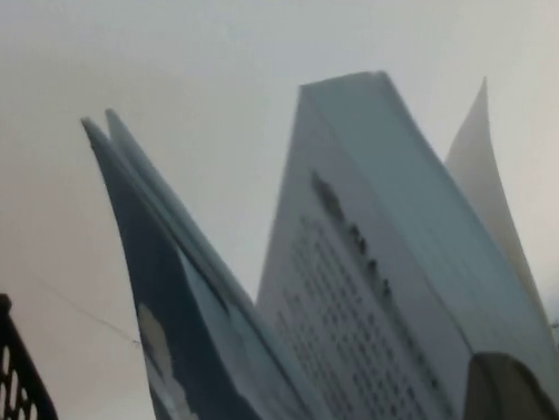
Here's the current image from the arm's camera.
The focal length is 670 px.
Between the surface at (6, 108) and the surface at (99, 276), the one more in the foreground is the surface at (6, 108).
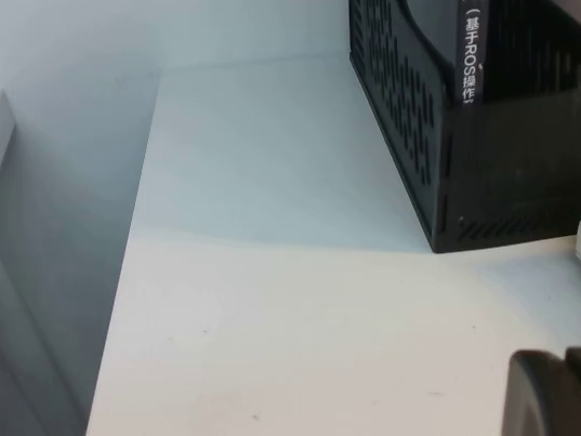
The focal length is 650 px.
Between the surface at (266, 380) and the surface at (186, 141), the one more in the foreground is the surface at (266, 380).
